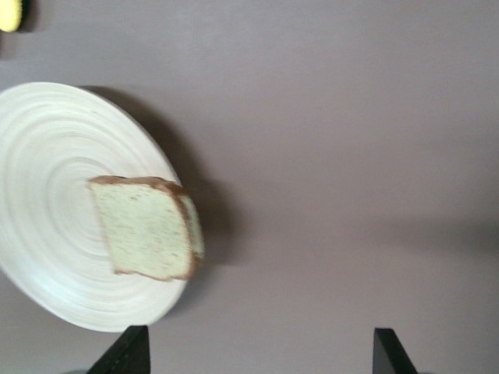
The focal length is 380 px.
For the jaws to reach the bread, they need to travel 13.3 centimetres to the left, 1.4 centimetres up and 23.1 centimetres forward.
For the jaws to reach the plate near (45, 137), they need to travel 26.4 centimetres to the left, 9.7 centimetres up and 28.1 centimetres forward.
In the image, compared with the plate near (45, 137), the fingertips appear lower.
